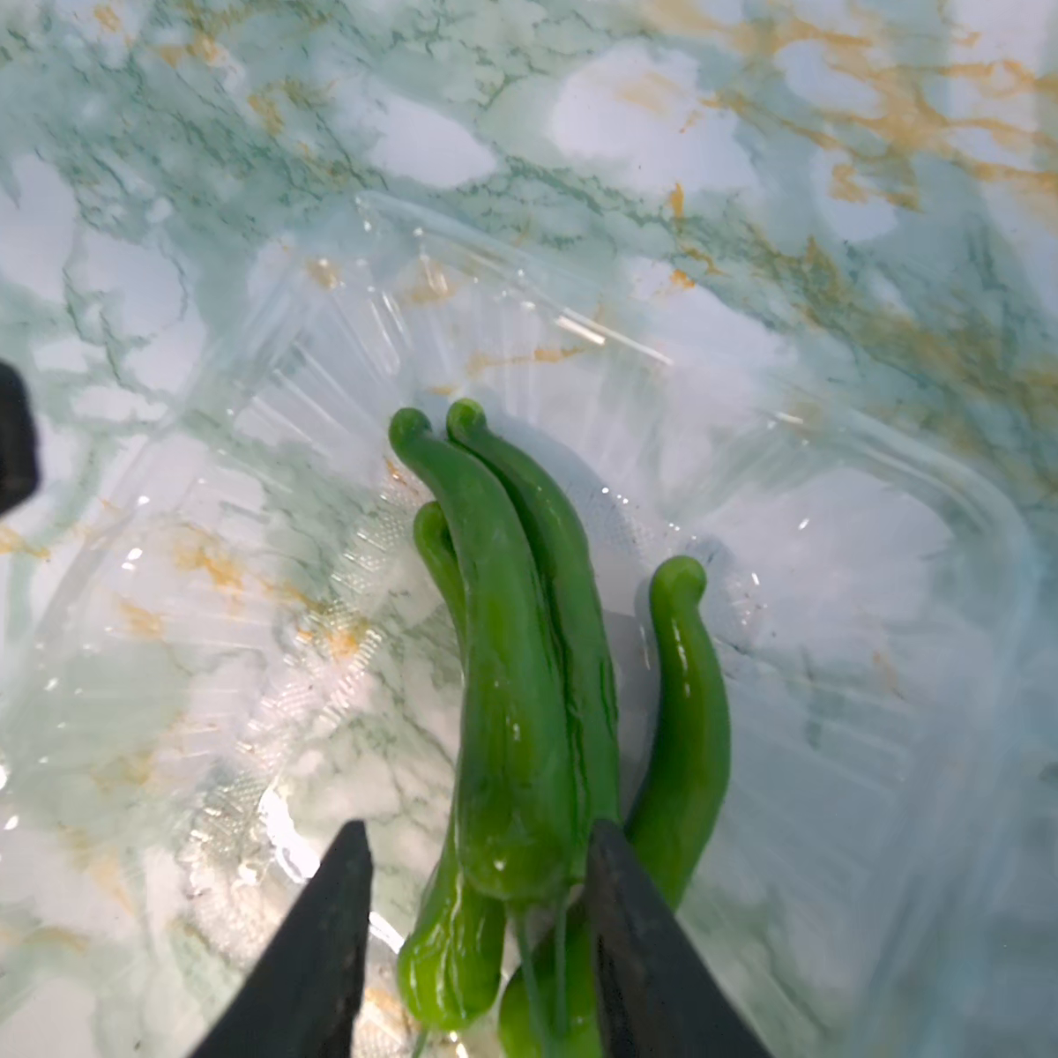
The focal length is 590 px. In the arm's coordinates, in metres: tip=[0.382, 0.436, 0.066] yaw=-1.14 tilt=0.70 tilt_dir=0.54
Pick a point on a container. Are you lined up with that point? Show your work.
Container: at (231, 711)
Where the gripper would land, going straight down: (469, 833)
Gap right in the image: about -0.066 m
Gap up in the image: about 0.017 m
Image right, in the arm's axes = (cos(yaw), sin(yaw)) = (cos(-1.14), sin(-1.14)) = (0.418, -0.909)
Image up, in the arm's axes = (-sin(yaw), cos(yaw)) = (0.909, 0.418)
Move = gap right * image right + gap up * image up = -0.066 * (0.418, -0.909) + 0.017 * (0.909, 0.418) = (-0.012, 0.067) m
Goal = tip + move = (0.382, 0.436) + (-0.012, 0.067) = (0.370, 0.503) m
Length of the move = sqrt((-0.012)^2 + 0.067^2) = 0.068 m
Lined up (within 0.02 m)? 0.068 >= 0.02, so no
